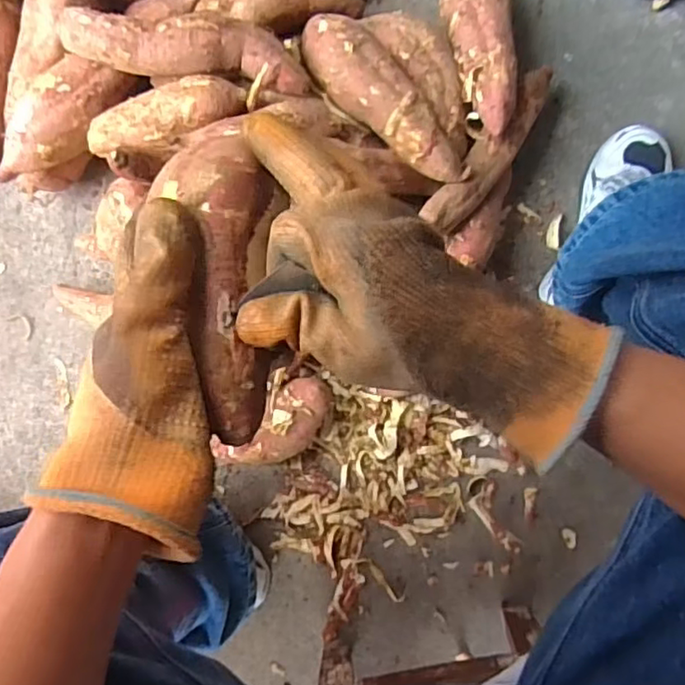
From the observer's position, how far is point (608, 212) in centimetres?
62.8

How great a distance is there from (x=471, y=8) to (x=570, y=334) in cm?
55.5

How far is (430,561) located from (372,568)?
73 mm

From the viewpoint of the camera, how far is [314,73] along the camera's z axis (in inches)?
26.74

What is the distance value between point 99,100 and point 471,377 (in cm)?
59.0

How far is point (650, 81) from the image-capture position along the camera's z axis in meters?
0.785

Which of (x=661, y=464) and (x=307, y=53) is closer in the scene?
(x=661, y=464)

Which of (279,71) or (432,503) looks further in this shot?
(432,503)

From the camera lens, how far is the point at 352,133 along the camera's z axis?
70.7cm

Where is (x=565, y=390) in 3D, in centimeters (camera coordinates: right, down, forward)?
(9.5, 2.0, 26.3)

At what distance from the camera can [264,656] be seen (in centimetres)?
76.9

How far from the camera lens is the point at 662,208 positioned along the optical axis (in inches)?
22.18

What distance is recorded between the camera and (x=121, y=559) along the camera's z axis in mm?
288

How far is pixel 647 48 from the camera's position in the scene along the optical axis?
2.566 ft

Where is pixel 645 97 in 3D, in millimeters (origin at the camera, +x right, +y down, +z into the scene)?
(381, -308, 787)

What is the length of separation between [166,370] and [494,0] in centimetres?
61.7

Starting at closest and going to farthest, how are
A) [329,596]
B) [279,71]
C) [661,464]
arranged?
[661,464] < [279,71] < [329,596]

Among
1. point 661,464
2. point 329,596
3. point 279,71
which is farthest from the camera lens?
point 329,596

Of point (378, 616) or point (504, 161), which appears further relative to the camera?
point (378, 616)

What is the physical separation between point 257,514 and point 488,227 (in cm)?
44.8

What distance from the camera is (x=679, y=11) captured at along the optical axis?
76.4 centimetres

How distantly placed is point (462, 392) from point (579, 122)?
0.618 meters

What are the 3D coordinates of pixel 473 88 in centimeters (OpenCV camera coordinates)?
(14.0, -27.0, 66.4)
